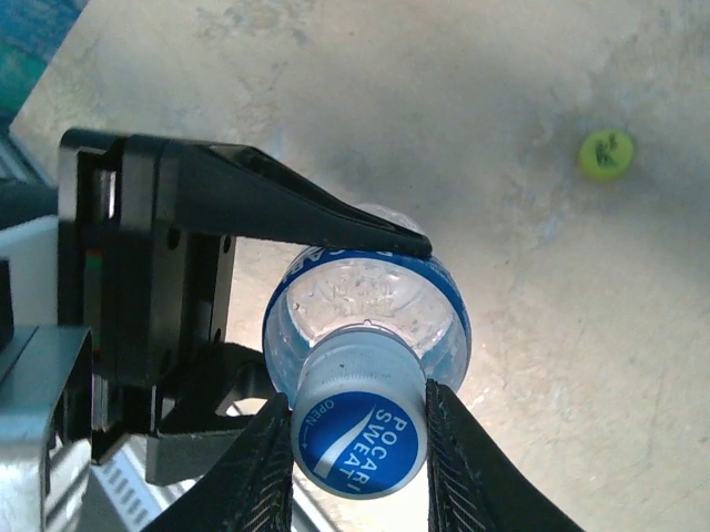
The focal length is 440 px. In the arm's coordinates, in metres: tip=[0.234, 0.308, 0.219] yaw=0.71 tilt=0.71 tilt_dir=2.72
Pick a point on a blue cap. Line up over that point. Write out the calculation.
Blue cap: at (361, 427)
Spot straight below the gripper: (472, 354)
Error right in the image ≈ 0.008 m, ignoring height (the point only appears left of the landing spot because of the viewpoint)
Error up in the image ≈ 0.001 m
Image right, in the arm's axes = (cos(yaw), sin(yaw)) = (cos(0.71), sin(0.71)) = (0.758, 0.652)
Image up, in the arm's axes = (-sin(yaw), cos(yaw)) = (-0.652, 0.758)
Move = error right × image right + error up × image up = 0.008 × (0.758, 0.652) + 0.001 × (-0.652, 0.758) = (0.005, 0.006) m
Target = tip + move = (0.234, 0.308) + (0.005, 0.006) = (0.239, 0.314) m
Distance to move = √(0.005² + 0.006²) = 0.008 m
Already lined up (within 0.02 m)? 0.008 < 0.02, so yes
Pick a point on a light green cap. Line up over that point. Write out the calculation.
Light green cap: at (607, 153)
Spot straight below the gripper: (472, 354)
Error right in the image ≈ 0.088 m
Error up in the image ≈ 0.124 m
Image right, in the arm's axes = (cos(yaw), sin(yaw)) = (cos(0.71), sin(0.71)) = (0.758, 0.652)
Image up, in the arm's axes = (-sin(yaw), cos(yaw)) = (-0.652, 0.758)
Move = error right × image right + error up × image up = 0.088 × (0.758, 0.652) + 0.124 × (-0.652, 0.758) = (-0.014, 0.151) m
Target = tip + move = (0.234, 0.308) + (-0.014, 0.151) = (0.220, 0.459) m
Distance to move = √((-0.014)² + 0.151²) = 0.152 m
Already lined up (within 0.02 m)? 0.152 ≥ 0.02, so no
